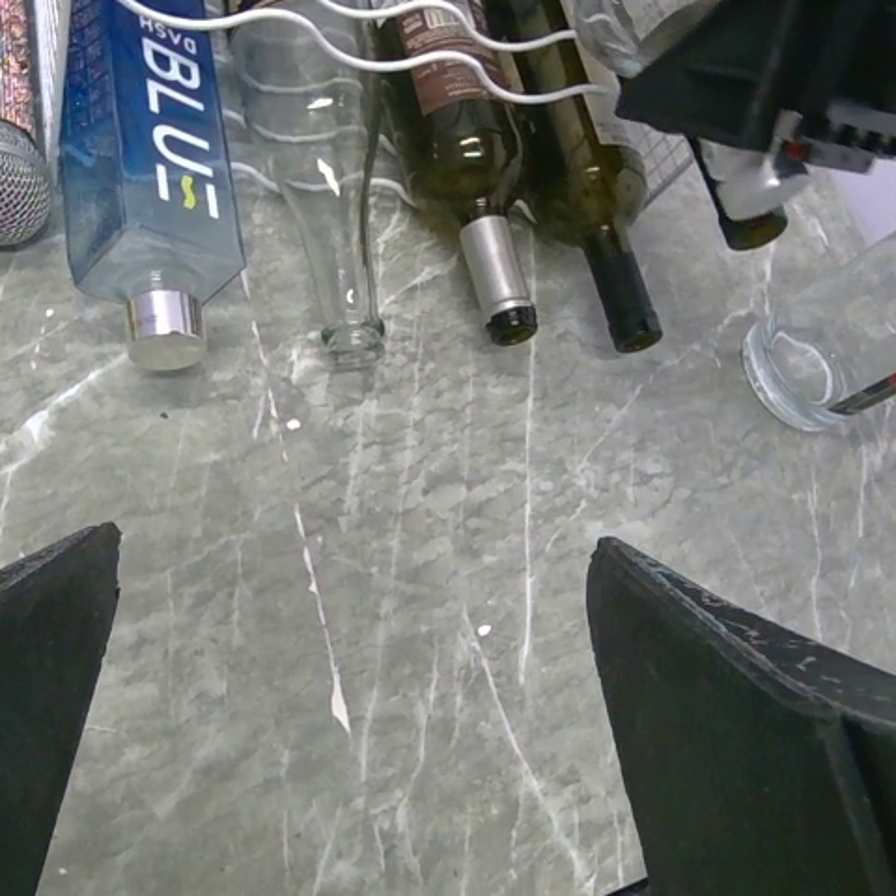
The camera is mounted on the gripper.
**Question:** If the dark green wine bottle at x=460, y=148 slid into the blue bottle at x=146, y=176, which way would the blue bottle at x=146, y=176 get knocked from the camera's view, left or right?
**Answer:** left

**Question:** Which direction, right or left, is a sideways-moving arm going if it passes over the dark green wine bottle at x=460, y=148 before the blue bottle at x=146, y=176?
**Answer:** left

